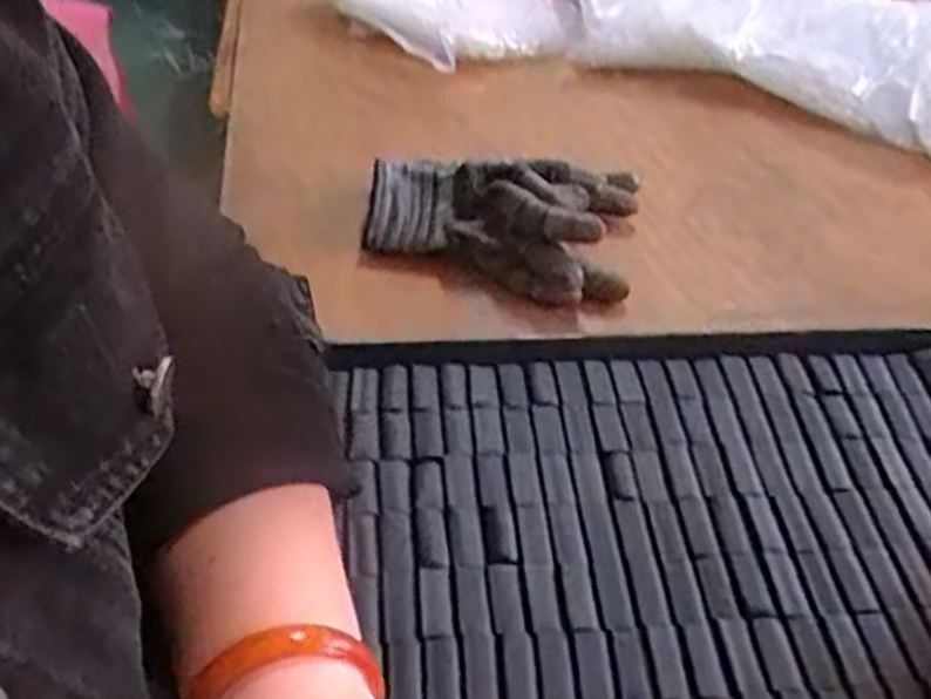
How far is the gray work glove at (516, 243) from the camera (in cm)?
57.1
